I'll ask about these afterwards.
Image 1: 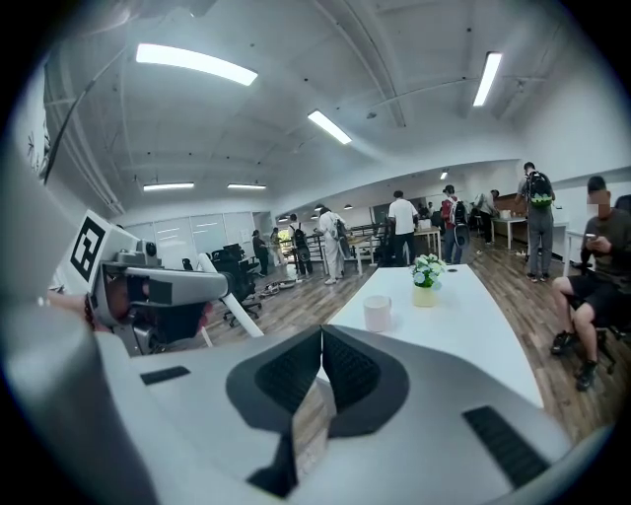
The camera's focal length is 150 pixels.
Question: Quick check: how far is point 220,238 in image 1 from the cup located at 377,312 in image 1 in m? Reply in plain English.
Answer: roughly 5.37 metres

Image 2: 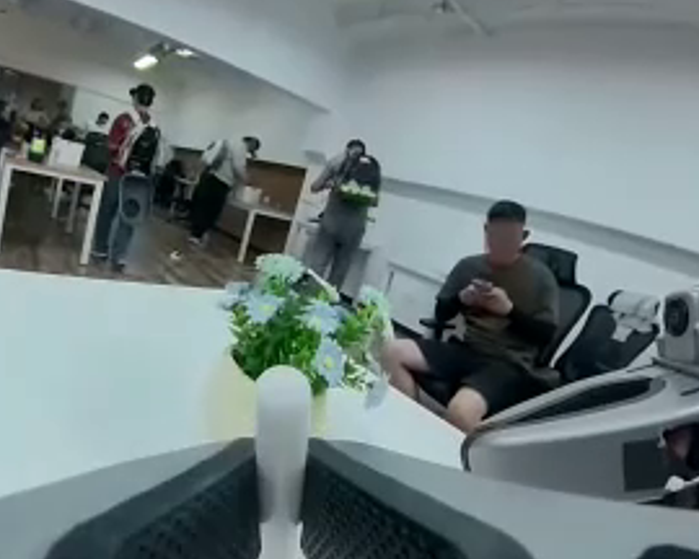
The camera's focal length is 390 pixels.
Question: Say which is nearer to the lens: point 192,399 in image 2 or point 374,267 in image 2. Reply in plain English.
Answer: That would be point 192,399 in image 2.

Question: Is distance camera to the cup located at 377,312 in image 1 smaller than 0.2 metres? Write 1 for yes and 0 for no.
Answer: 0

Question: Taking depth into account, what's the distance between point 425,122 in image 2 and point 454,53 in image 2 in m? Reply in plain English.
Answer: It's about 0.77 metres.

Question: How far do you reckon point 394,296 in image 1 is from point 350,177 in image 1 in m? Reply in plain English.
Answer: I get 4.15 metres.

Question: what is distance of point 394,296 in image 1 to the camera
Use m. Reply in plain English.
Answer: I'd estimate 0.63 metres.

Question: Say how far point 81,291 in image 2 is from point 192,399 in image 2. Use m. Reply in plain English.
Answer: About 0.32 metres apart.

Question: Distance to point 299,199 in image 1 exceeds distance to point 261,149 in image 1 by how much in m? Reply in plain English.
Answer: About 1.52 metres.

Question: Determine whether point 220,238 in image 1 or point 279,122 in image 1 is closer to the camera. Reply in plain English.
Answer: Going with point 279,122 in image 1.

